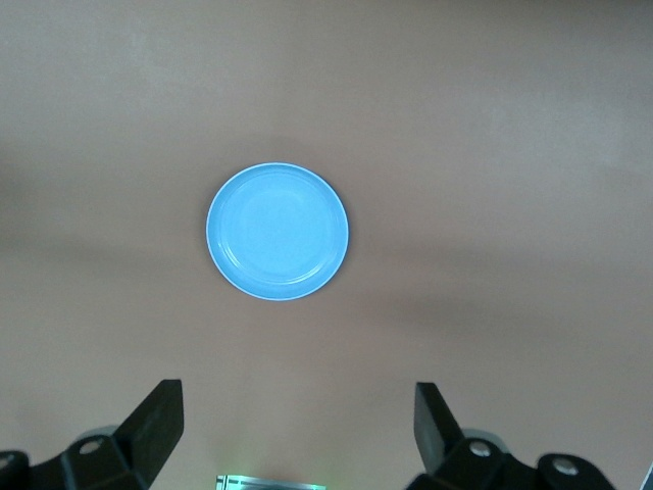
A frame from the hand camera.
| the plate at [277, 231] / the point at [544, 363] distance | 48.4 cm |
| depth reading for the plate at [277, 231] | 56.8 cm |
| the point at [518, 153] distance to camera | 55.7 cm |
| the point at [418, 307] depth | 61.1 cm |
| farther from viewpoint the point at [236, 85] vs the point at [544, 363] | The point at [544, 363] |
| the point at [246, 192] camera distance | 55.2 cm |
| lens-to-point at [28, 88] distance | 51.6 cm |
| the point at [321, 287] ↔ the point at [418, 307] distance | 15.4 cm |
